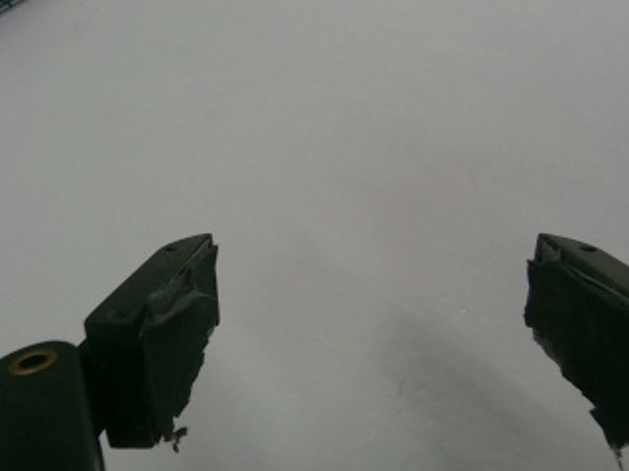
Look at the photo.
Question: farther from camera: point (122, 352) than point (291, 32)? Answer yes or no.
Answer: No.

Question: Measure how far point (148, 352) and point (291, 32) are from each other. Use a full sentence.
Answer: distance from point (148, 352) to point (291, 32) is roughly 23.3 centimeters

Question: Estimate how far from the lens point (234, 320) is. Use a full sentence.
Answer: The camera's distance to point (234, 320) comes out to 16.4 centimeters.

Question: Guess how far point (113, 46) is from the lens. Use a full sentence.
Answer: The estimated depth of point (113, 46) from the camera is 27.8 centimeters.

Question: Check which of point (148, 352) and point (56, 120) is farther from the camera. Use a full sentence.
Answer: In this photo, of point (148, 352) and point (56, 120), the more distant one is point (56, 120).

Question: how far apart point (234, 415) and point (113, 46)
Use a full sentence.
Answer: The actual distance between point (234, 415) and point (113, 46) is close to 24.7 centimeters.

